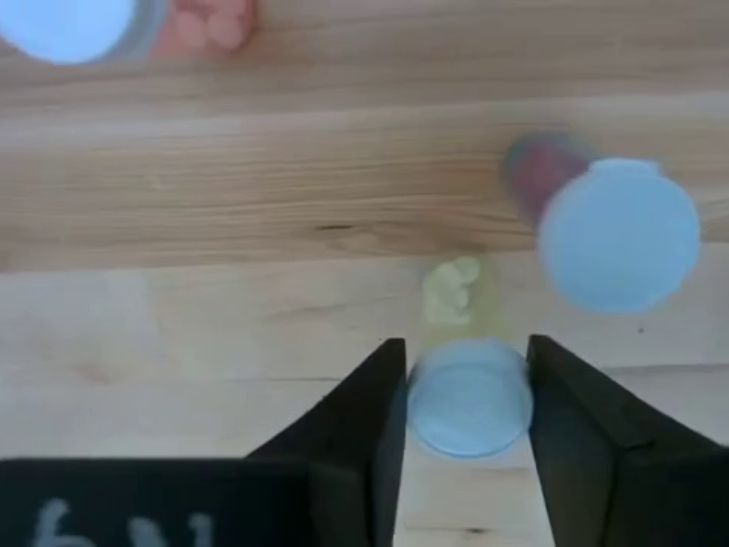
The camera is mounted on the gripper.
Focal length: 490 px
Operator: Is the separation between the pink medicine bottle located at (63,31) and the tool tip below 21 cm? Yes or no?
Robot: Yes.
